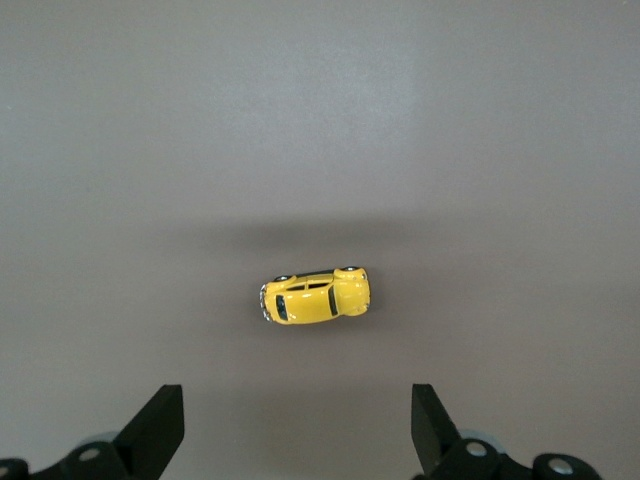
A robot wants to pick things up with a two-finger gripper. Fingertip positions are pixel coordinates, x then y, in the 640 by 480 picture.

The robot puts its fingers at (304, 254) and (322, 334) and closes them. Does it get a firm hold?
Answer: Yes

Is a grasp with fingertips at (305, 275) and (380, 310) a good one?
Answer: No

